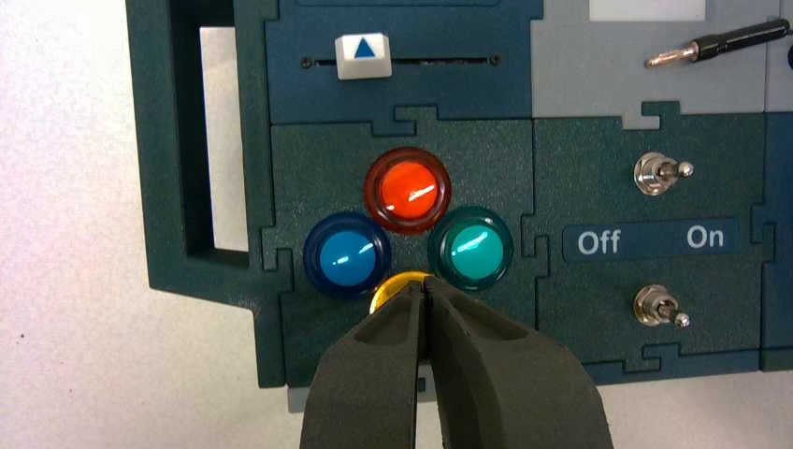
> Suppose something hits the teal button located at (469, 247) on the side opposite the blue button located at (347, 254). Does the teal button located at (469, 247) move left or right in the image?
Left
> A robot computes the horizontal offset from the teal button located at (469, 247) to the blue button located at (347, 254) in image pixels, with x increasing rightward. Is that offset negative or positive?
Negative
